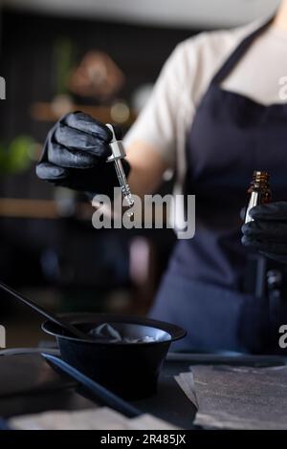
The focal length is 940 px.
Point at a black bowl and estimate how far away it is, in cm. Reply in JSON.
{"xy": [119, 355], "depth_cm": 85.9}
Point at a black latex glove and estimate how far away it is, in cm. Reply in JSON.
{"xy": [79, 156], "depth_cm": 104.7}
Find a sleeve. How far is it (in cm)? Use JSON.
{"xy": [162, 111], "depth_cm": 138.8}
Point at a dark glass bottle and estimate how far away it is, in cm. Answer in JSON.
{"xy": [258, 192], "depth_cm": 96.4}
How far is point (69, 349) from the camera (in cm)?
88.9
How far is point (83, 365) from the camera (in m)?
0.878
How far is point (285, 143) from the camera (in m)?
1.284
